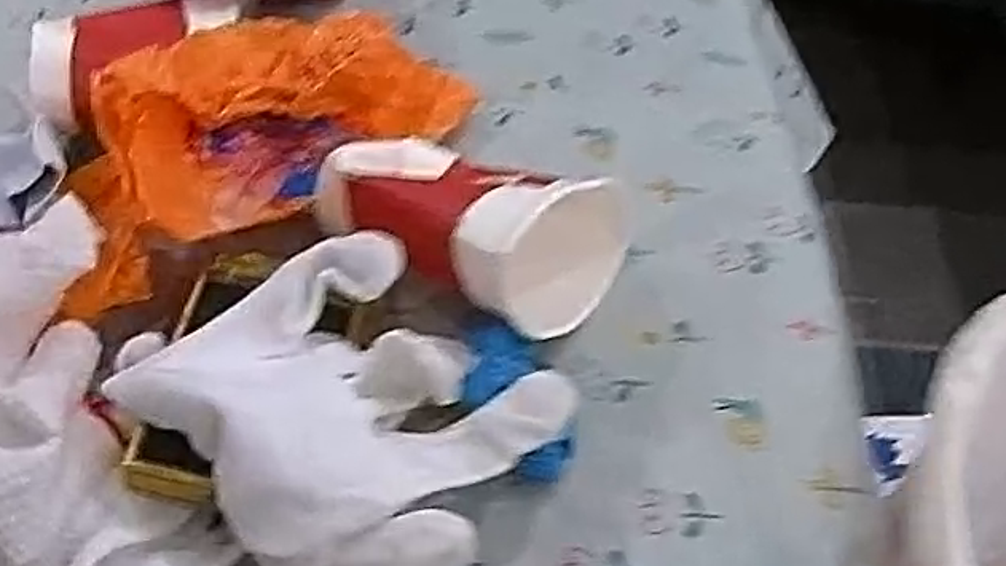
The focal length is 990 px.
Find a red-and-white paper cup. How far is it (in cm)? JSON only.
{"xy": [526, 246], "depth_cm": 27.3}
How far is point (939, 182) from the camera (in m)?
1.067
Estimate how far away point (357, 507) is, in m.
0.233
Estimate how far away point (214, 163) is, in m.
0.317
